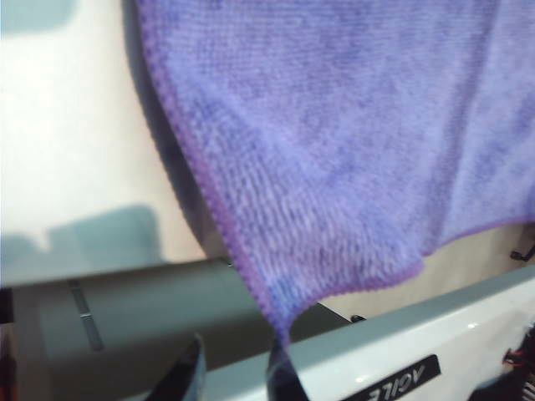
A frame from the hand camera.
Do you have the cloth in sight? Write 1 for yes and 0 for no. 1
